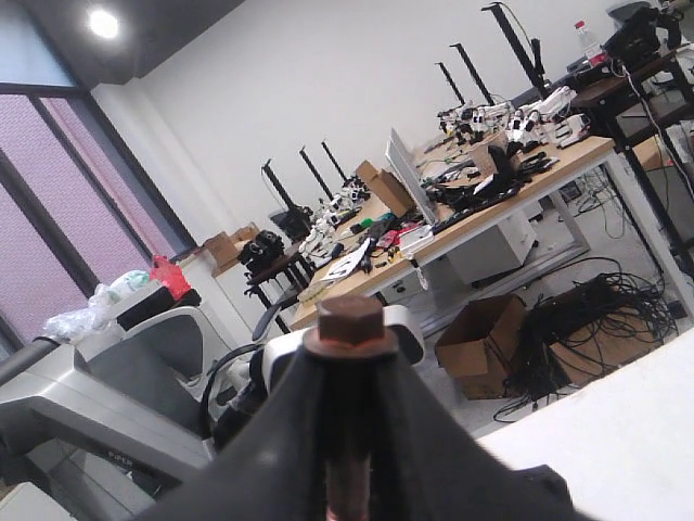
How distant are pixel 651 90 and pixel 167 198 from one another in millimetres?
4131

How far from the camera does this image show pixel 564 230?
10.369ft

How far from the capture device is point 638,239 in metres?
2.596

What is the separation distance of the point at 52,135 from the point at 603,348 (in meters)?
4.000

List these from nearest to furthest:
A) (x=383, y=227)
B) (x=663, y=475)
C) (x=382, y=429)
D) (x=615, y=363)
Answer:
(x=382, y=429), (x=663, y=475), (x=615, y=363), (x=383, y=227)

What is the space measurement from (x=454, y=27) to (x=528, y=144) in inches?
116.38

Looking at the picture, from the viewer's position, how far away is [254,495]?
0.064m

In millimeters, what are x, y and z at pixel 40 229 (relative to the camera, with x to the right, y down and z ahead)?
(-1966, -34, 3414)

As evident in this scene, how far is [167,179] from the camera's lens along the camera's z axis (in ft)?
16.518

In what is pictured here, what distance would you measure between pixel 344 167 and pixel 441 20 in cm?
152.9

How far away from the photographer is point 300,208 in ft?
10.464

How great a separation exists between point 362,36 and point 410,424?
16.232 feet

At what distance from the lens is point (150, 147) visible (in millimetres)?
5036

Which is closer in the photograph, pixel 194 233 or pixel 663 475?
pixel 663 475

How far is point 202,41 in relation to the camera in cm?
502.6

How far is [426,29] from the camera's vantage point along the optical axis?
456.3 centimetres

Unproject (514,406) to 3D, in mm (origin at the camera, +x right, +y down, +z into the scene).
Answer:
(630, 649, 2017)

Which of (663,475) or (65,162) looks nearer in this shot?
(663,475)

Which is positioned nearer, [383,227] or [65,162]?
[383,227]

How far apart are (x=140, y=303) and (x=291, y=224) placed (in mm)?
1010

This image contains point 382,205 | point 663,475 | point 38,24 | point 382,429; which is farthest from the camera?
point 38,24

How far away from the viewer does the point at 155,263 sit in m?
3.461

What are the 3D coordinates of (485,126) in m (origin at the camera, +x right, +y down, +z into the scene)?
(0.743, -0.587, 2.876)
